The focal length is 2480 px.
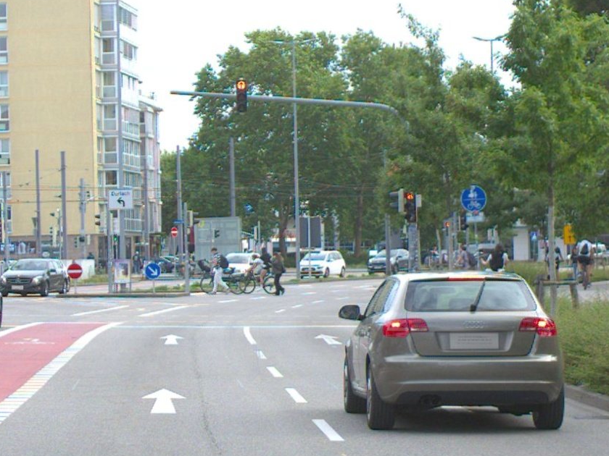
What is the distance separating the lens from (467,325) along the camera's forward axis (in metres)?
21.5

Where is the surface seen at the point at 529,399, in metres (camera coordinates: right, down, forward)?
(1.94, 1.47, 21.50)

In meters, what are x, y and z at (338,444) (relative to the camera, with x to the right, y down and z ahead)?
(0.28, 1.78, 20.53)

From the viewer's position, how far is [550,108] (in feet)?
112

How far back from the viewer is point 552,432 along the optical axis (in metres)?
22.1

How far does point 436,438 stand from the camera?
70.0 ft

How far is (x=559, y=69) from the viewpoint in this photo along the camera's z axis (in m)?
35.3

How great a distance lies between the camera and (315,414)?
81.0 ft

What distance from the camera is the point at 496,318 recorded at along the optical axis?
21.5m

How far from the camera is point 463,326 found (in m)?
21.5

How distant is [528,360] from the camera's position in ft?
70.4

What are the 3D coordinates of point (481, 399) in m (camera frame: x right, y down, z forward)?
(1.52, 1.47, 21.46)
